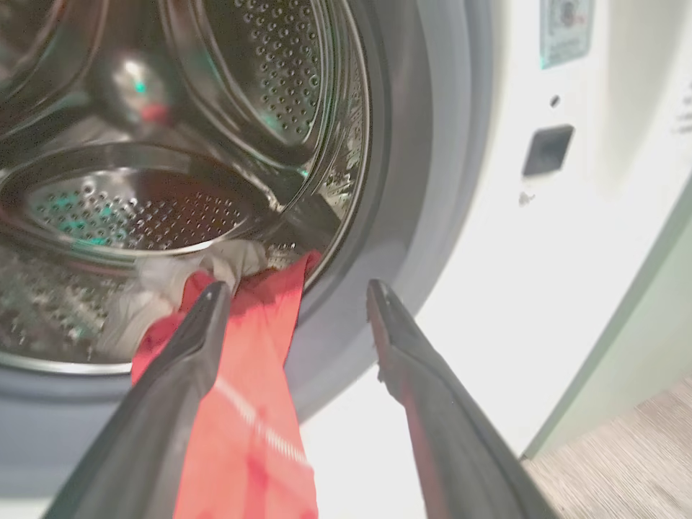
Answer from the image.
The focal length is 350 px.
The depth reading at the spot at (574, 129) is 17 cm.
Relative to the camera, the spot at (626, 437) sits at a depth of 56 cm.
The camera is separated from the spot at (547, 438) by 41 cm.
